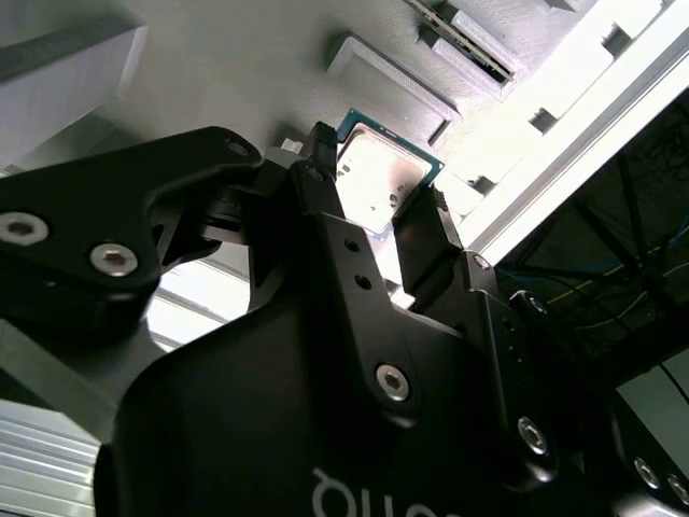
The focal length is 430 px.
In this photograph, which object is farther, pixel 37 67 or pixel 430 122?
pixel 430 122

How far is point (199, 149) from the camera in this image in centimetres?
10.2

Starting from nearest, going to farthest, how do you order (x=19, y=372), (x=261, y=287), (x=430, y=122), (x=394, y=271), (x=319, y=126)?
(x=19, y=372)
(x=261, y=287)
(x=319, y=126)
(x=430, y=122)
(x=394, y=271)

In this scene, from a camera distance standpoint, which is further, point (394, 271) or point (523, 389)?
point (394, 271)

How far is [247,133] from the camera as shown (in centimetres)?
19.1

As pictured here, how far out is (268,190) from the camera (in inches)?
4.48

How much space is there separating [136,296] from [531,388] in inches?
2.94

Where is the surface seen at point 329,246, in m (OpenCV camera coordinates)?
(-0.003, -0.002, 0.089)

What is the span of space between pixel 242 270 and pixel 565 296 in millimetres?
1353

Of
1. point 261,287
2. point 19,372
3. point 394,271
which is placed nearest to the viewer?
point 19,372

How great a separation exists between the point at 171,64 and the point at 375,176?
3.89 inches

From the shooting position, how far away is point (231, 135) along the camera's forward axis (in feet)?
0.375

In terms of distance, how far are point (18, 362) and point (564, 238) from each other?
1.338 metres

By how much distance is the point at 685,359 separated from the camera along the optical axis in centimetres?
103.1

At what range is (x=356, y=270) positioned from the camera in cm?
8.8

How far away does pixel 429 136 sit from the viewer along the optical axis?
0.184 metres

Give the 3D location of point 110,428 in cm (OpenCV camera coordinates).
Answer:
(-3.4, 2.5, 6.1)

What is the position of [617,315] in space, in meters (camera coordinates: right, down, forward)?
(0.920, 0.194, 1.412)

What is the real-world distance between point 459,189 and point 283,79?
10.1 centimetres

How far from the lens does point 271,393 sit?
0.065 metres

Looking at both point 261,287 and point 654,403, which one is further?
point 654,403

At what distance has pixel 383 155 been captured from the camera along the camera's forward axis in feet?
0.482

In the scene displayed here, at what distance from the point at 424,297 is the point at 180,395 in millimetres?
91
